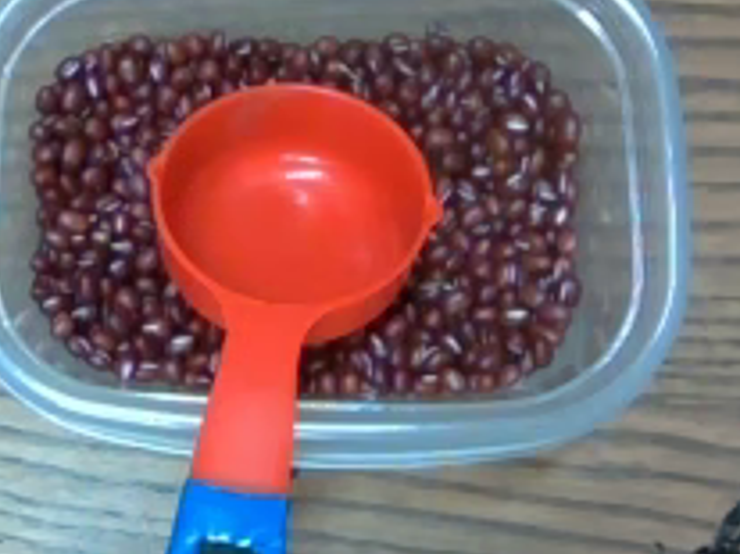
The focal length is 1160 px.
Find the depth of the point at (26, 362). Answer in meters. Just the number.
0.249
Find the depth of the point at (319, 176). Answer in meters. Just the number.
0.301
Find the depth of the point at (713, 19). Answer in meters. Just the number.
0.357
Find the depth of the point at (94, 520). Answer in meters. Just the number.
0.317
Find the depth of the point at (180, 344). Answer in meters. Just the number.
0.291
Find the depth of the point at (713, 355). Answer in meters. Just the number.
0.340
